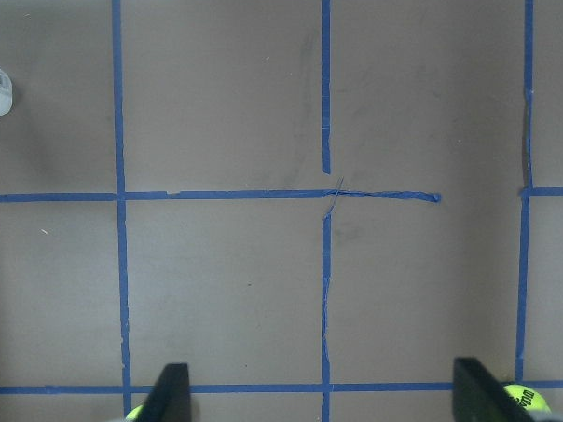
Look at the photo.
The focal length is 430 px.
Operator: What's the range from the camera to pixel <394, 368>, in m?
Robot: ~0.53 meters
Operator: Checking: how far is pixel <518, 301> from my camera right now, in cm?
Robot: ~52 centimeters
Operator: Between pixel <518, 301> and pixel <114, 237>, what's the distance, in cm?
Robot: ~49 centimeters
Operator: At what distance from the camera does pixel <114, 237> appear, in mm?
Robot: ~518 millimeters
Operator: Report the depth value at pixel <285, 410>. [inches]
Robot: ~21 inches
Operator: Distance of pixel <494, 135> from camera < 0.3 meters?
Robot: No
